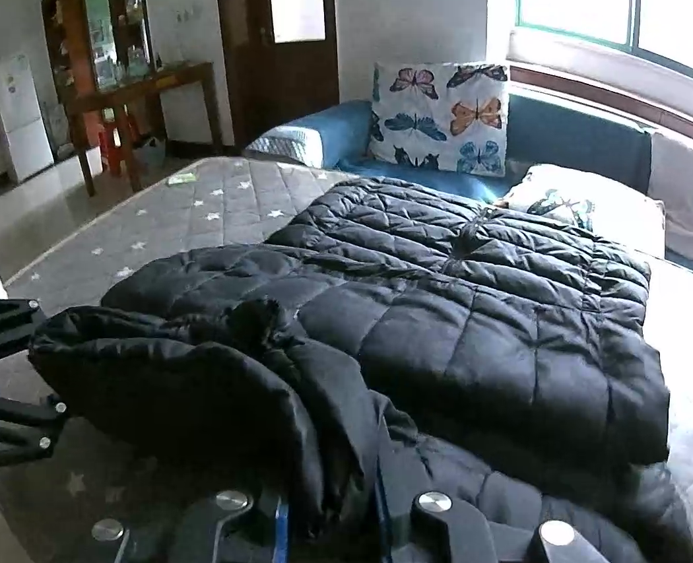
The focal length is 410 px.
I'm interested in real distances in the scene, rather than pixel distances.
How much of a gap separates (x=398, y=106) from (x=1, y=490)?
1.640 meters

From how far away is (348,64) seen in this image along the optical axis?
1723mm

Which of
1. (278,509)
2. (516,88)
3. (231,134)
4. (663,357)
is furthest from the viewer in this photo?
(231,134)

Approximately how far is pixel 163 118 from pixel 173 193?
2320 millimetres

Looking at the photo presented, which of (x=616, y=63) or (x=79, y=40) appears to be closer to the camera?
(x=616, y=63)

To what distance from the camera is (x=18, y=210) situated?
2446 millimetres

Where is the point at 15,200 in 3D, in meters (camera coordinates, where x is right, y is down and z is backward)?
(-2.752, -0.748, -2.534)

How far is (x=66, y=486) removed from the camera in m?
0.224

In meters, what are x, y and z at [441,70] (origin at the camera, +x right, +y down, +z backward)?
(0.373, -0.830, -1.412)

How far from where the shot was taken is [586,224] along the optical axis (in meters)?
1.001

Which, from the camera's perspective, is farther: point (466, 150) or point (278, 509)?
point (466, 150)

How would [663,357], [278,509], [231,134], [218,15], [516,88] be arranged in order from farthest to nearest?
[231,134], [218,15], [516,88], [663,357], [278,509]

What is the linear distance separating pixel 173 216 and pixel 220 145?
6.740 feet

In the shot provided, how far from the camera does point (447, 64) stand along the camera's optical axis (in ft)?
4.596

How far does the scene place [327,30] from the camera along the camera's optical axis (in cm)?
167.3

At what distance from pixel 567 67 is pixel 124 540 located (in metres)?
2.218

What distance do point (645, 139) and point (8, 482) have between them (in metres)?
1.799

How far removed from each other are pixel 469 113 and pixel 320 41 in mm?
957

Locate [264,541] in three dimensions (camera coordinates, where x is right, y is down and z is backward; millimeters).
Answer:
(-15, 47, -62)

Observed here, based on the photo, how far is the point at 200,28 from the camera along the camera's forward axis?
1.976 meters

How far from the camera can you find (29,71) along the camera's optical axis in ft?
8.031

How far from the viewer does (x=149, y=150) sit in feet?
7.801

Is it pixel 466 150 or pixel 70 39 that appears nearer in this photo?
pixel 466 150
